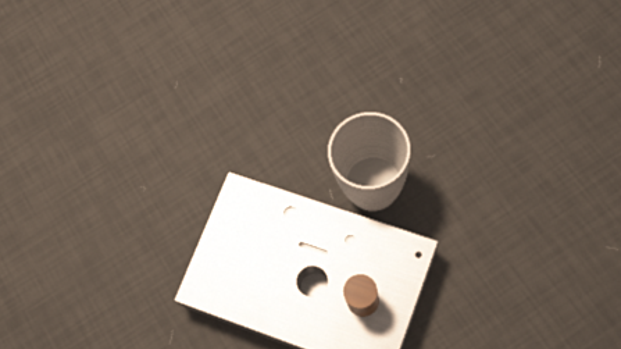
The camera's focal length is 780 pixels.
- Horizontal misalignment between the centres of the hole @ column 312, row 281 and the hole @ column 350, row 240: 0.037 m
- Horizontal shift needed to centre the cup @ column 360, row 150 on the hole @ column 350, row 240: 0.049 m
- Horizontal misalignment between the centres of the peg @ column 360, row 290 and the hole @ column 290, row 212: 0.078 m
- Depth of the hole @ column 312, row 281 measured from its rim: 0.023 m
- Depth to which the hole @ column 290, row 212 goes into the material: 0.003 m
